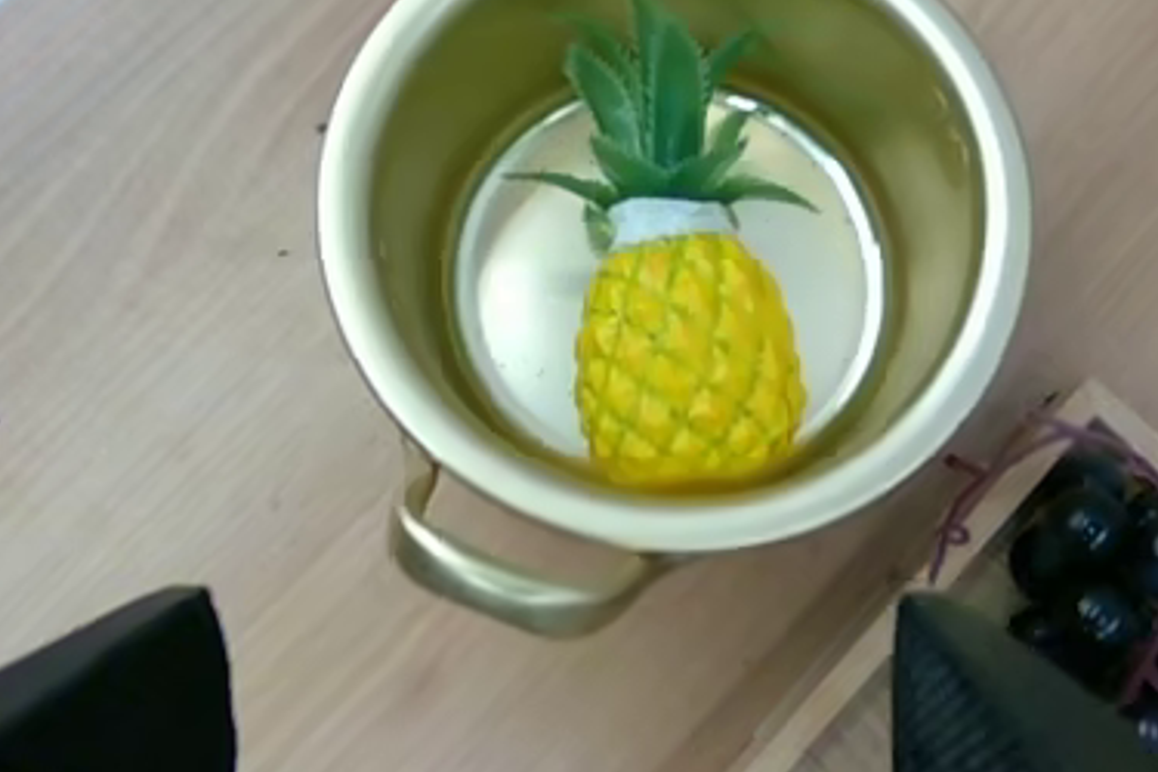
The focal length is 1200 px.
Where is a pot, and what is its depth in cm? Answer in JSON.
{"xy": [458, 270], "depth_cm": 33.4}
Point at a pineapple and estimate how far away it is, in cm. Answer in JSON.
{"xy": [693, 387], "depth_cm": 27.9}
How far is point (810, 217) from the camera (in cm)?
34.6
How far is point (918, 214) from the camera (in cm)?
32.3
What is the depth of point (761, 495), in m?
0.257
